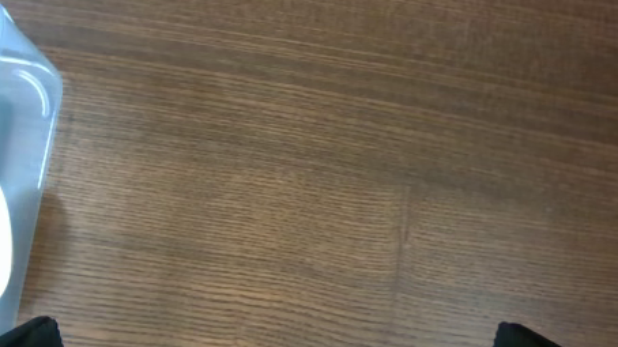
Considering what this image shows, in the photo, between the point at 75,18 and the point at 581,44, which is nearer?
the point at 75,18

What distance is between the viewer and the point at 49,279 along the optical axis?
20.8 cm

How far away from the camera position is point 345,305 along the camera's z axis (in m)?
0.224

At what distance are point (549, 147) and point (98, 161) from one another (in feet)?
0.794

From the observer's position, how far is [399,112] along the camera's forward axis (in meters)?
0.244

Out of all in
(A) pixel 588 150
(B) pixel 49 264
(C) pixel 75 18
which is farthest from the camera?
(A) pixel 588 150

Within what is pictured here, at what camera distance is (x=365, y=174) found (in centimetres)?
23.6

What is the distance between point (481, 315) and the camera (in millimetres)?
232

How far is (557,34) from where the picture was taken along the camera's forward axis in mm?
264

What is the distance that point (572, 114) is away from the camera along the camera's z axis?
257 mm

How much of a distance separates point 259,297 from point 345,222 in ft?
0.190

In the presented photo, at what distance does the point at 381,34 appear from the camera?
9.85 inches

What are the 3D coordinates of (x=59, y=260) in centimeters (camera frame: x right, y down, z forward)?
(-12.4, 4.3, 21.0)

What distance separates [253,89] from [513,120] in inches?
5.67

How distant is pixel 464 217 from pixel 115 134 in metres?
0.189

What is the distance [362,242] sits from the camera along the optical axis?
0.230 m

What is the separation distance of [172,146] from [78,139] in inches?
1.91

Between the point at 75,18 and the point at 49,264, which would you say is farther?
the point at 75,18

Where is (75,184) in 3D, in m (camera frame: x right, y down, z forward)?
(-0.119, 0.006, 0.216)

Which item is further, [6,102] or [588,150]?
[588,150]

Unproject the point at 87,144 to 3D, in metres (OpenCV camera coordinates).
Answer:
(-0.114, -0.015, 0.220)

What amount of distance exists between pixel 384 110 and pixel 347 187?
4.7 centimetres

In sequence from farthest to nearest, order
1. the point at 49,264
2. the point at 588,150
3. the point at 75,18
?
the point at 588,150 → the point at 75,18 → the point at 49,264
